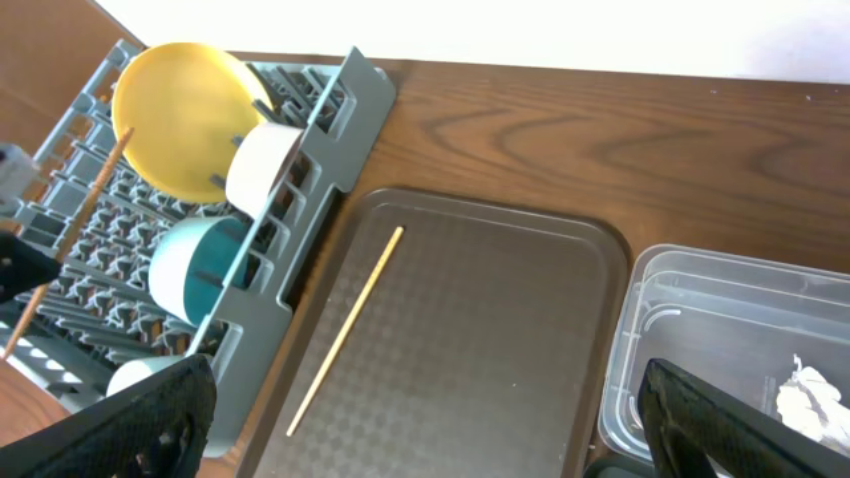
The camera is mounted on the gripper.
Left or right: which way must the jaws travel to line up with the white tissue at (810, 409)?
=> right
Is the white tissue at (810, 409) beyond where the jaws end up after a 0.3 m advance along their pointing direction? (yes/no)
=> No.
